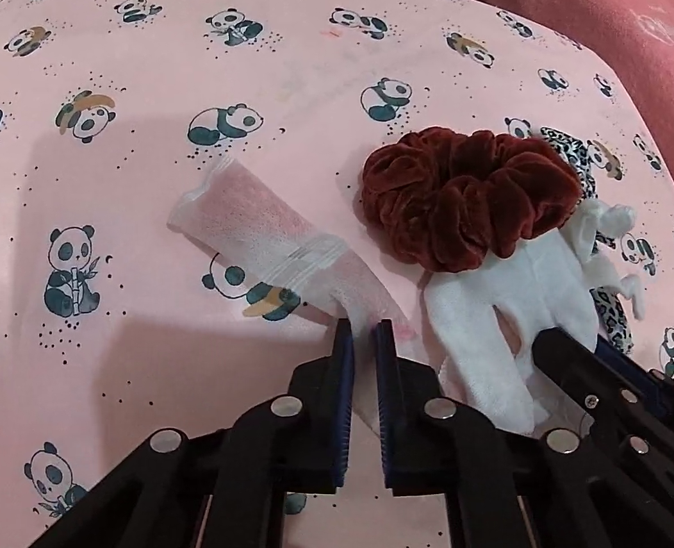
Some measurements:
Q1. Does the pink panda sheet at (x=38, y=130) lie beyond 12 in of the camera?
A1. no

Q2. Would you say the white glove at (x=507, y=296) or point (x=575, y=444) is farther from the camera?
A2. the white glove at (x=507, y=296)

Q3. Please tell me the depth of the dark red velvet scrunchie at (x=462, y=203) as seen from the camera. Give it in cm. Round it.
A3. 12 cm

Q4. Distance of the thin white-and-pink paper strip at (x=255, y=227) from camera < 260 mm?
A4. yes

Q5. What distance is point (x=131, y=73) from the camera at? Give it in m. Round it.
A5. 0.15 m

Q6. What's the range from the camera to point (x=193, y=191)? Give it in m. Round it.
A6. 0.14 m

